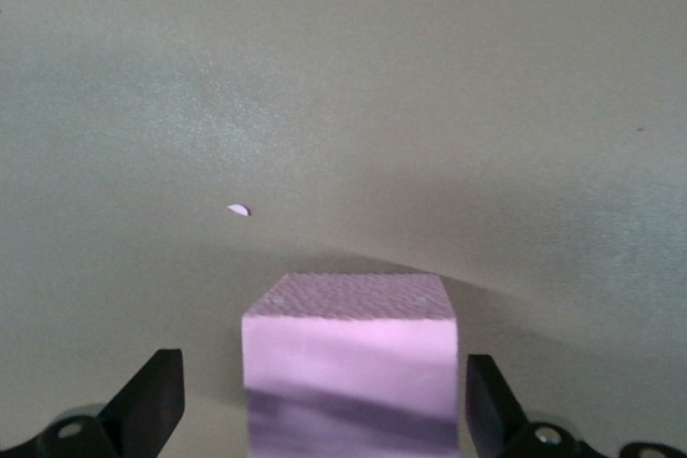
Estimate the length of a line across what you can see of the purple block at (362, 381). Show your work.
True span ≈ 5.8 cm
Endpoints: (245, 381), (456, 381)
Apparent span = 456 − 245 = 211 px
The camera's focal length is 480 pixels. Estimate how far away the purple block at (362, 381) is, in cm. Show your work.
Depth = focal length × true span ÷ apparent span = 480 × 5.8 ÷ 211 = 13.2 cm
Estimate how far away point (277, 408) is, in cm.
13.3
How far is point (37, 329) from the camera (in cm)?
20.5
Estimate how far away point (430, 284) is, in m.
0.168
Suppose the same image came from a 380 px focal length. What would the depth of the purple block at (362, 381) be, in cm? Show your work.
Depth = focal length × true span ÷ apparent span = 380 × 5.8 ÷ 211 = 10.4 cm
